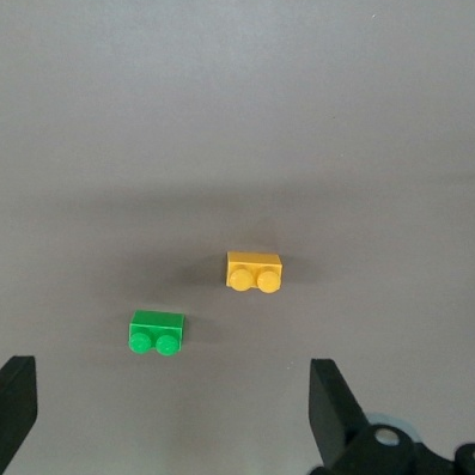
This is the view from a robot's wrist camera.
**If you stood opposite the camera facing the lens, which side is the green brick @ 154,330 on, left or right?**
right

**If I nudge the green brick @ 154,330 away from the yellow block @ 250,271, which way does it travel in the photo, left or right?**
left

